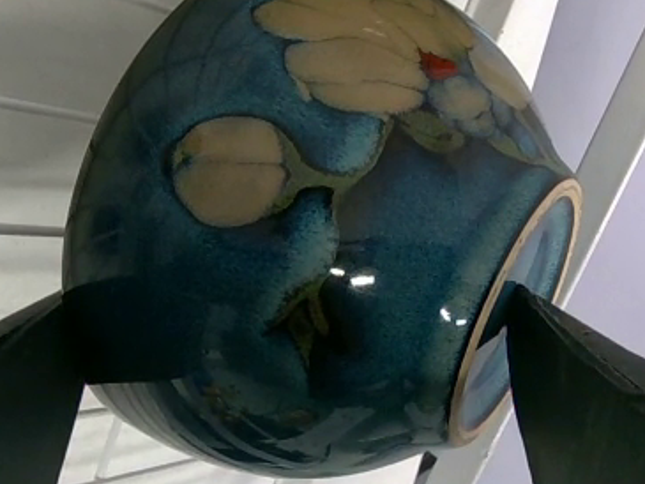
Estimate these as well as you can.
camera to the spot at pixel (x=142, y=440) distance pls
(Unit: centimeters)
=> 27.3 cm
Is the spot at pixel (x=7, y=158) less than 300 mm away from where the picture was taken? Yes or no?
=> yes
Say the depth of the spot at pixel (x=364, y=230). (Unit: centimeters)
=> 10.9 cm
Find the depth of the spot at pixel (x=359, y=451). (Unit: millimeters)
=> 123 mm
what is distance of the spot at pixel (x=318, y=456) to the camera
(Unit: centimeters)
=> 12.3 cm
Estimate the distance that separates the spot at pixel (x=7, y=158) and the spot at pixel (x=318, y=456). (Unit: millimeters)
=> 119 mm
